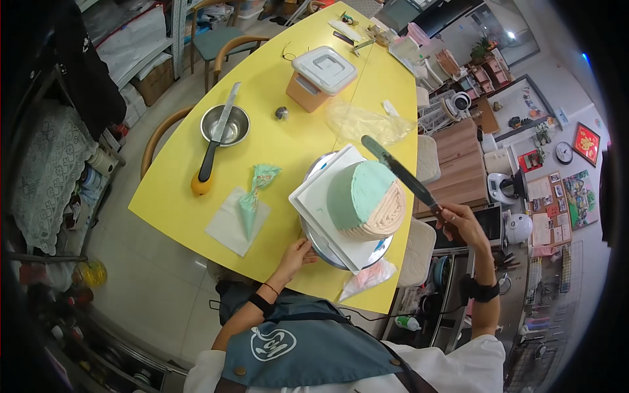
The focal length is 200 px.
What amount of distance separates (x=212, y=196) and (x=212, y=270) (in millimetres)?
797

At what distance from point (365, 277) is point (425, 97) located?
1482 mm

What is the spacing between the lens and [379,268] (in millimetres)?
679

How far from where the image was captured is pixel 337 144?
753 mm

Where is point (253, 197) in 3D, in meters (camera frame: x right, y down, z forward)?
(-0.154, 0.003, 0.537)

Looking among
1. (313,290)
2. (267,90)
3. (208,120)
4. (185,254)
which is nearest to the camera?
(208,120)

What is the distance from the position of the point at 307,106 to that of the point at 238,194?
0.430 meters

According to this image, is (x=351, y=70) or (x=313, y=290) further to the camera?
(x=351, y=70)

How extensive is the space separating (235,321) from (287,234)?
0.305 metres

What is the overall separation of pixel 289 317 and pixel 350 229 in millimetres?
242

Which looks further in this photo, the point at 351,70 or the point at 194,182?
the point at 351,70

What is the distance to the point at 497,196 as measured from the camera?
1.226 m

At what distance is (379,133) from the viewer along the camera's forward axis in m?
0.871

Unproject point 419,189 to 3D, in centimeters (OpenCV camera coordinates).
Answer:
(21.2, -1.3, 35.0)

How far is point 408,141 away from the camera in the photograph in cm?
99.6

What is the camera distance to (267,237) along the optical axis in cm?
54.2

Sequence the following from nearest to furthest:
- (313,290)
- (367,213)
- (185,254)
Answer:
1. (367,213)
2. (313,290)
3. (185,254)

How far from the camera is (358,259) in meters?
0.505

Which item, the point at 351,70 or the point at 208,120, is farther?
the point at 351,70

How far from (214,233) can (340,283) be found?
419mm

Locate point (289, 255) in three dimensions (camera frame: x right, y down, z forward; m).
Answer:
(-0.044, 0.131, 0.428)

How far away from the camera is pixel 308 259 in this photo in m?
0.486

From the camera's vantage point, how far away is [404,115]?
1.043 metres
